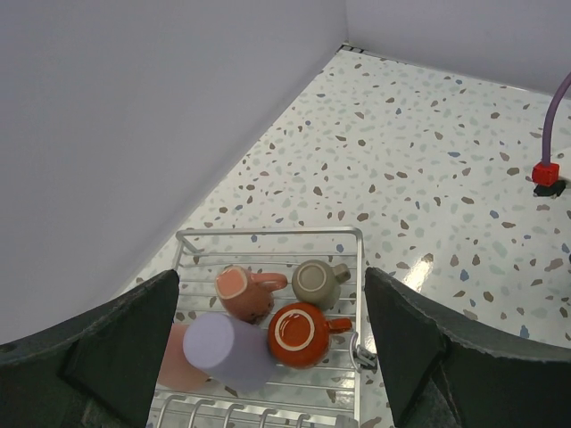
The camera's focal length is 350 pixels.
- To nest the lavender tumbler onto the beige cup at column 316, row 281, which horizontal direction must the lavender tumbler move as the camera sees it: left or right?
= right
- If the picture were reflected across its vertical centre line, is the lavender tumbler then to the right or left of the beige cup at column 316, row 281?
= right
